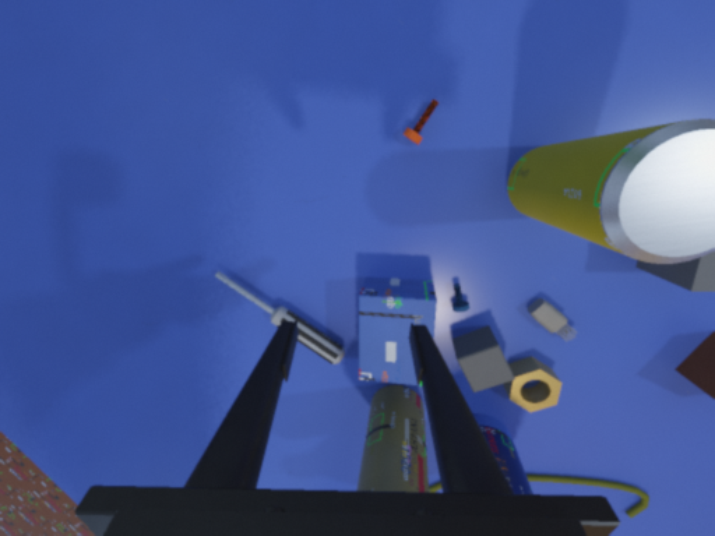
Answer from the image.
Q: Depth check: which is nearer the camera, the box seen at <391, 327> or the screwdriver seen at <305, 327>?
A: The box
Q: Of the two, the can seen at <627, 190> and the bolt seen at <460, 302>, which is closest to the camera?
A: The can
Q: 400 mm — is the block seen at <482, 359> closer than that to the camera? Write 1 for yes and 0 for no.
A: 1
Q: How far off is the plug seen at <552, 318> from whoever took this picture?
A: 257 mm
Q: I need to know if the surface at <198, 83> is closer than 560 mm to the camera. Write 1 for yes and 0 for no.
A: 1
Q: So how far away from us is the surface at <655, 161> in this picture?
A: 113 mm
